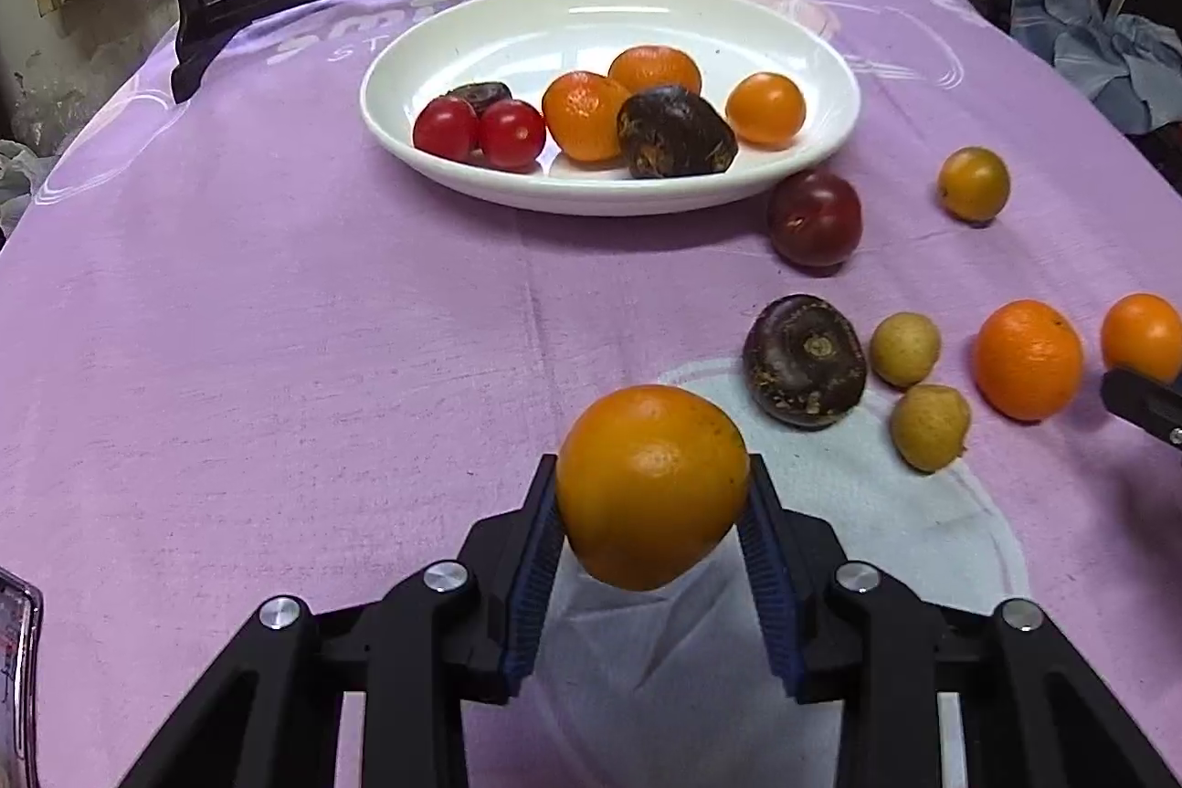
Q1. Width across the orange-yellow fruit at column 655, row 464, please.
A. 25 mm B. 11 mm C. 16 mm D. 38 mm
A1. D

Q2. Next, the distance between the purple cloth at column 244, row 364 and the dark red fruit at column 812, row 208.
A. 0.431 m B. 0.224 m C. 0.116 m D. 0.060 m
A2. B

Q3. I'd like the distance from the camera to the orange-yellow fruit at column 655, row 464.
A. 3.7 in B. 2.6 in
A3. A

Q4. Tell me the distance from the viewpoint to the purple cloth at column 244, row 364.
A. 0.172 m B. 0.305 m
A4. A

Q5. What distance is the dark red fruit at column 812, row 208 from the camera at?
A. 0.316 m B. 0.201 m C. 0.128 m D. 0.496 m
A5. B

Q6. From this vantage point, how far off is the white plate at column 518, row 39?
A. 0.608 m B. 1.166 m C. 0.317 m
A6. C

